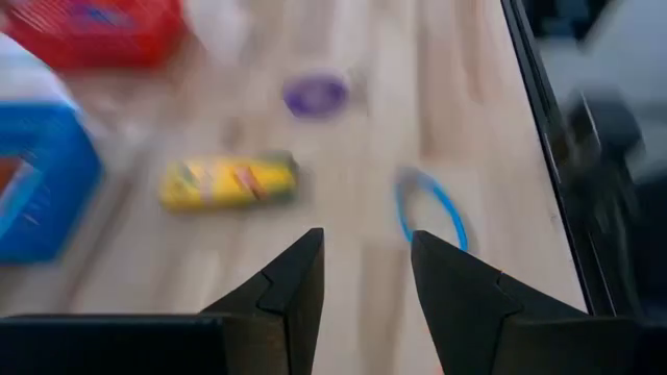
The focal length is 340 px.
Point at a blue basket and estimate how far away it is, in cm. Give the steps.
Pixel: (49, 191)
Edges: (51, 103), (51, 258)
Span in the image = 258 − 103 = 155 px
Physical span ≈ 11.1 cm
Depth = focal length × physical span / span in the image = 340 × 11.1 / 155 = 24.3 cm
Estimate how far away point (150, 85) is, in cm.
33.3
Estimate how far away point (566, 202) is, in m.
0.230
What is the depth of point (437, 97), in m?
0.298
